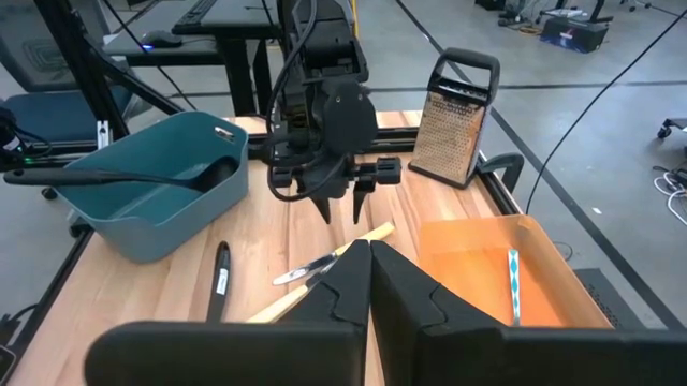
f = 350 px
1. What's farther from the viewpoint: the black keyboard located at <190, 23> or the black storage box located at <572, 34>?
black storage box
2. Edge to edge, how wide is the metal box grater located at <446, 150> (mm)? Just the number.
108
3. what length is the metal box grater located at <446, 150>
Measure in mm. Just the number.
247
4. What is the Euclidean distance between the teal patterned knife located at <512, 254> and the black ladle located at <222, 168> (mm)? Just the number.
524
